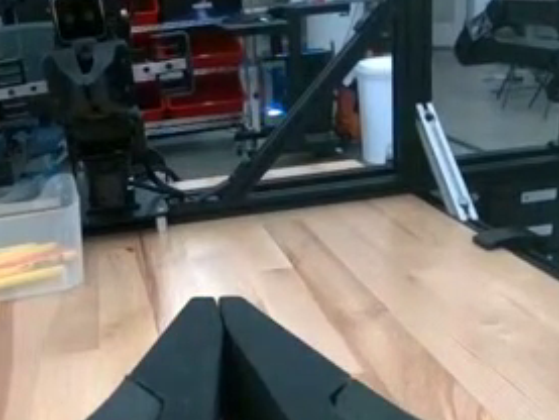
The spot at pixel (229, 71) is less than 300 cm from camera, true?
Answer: No
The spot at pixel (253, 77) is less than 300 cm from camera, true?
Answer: No
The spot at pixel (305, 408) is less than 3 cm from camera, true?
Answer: No
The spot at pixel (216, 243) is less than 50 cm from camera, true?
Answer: No
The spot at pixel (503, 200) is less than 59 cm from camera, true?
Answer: No
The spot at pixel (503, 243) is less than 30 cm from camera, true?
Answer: No
